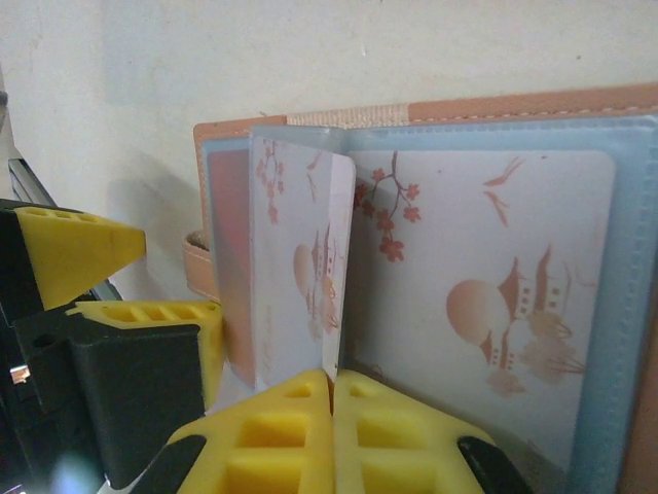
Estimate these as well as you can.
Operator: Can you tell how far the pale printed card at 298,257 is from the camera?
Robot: 106 millimeters.
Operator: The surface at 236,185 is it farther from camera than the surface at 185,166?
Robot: No.
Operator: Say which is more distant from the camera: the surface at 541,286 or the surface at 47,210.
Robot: The surface at 47,210.
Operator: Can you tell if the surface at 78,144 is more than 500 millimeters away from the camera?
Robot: No.
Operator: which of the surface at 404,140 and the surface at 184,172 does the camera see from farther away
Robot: The surface at 184,172.
